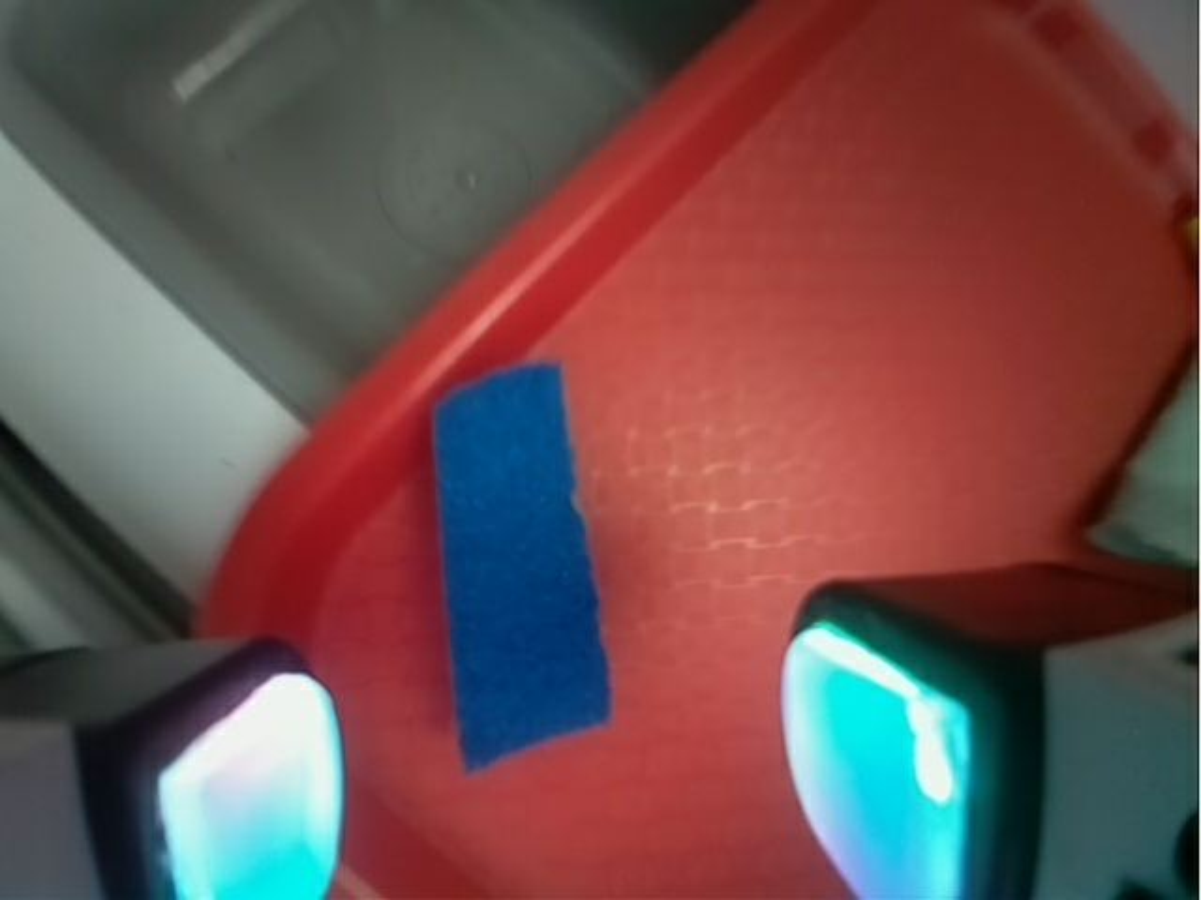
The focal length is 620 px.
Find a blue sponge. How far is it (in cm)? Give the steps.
Location: (532, 670)
Edges: (497, 375), (538, 741)
Size in the image = √((538 − 497)² + (741 − 375)²) = 368 px
Physical size ≈ 7.5 cm
Depth = focal length × physical size ÷ size in the image = 620 × 7.5 ÷ 368 = 12.6 cm
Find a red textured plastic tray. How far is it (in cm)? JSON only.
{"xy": [860, 300], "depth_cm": 15.0}
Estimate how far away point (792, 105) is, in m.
0.15
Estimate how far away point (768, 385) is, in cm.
14.5
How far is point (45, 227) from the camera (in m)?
0.13
